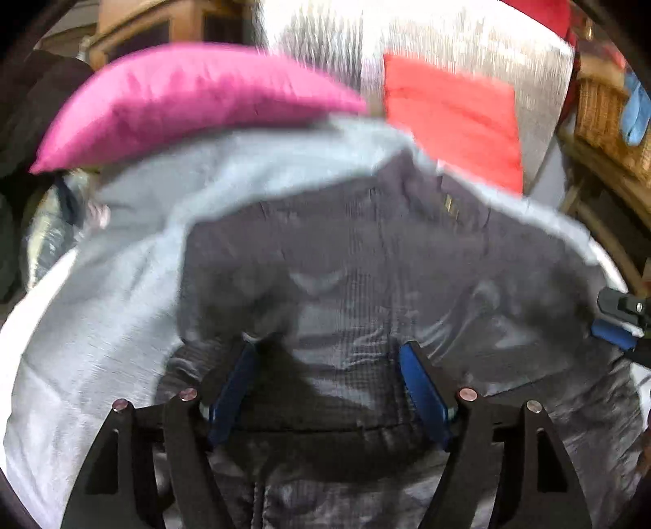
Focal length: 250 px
red cushion position in the image: 451,118
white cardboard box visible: No.
the pale grey bedcover @ 122,285 distance from point 175,370: 123 mm.
viewer distance to point 219,88: 204 mm.
